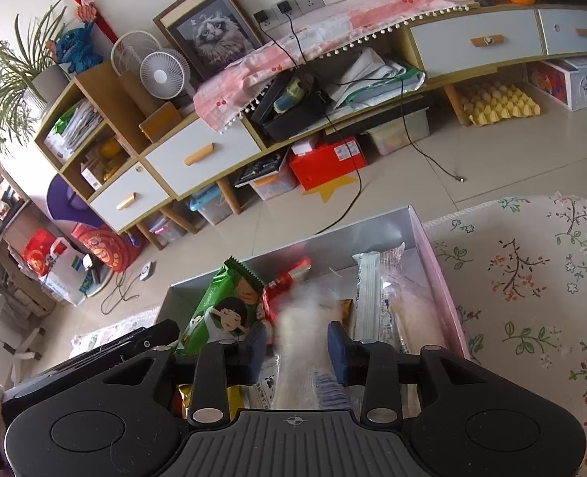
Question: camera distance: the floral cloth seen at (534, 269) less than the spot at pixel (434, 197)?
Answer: yes

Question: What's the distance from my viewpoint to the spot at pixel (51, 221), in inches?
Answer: Maybe 57.1 in.

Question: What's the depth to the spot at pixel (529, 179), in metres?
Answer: The depth is 0.571 m.

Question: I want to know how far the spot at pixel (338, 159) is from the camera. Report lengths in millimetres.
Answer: 903 mm.

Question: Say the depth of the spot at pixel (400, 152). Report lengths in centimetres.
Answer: Estimated at 88.6 cm.

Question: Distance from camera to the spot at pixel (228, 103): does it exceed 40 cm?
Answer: yes

